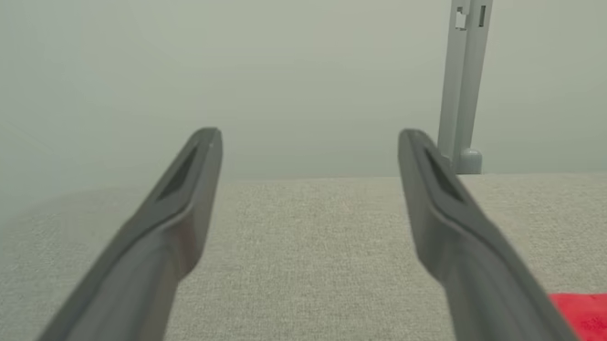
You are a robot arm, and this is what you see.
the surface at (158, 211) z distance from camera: 8.2cm
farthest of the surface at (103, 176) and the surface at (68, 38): the surface at (103, 176)
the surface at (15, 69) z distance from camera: 71.9cm
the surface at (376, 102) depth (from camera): 76.4cm
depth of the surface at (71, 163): 80.4cm
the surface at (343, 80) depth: 74.5cm
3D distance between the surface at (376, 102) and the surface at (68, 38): 52.0cm
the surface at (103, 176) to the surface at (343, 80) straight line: 46.8cm
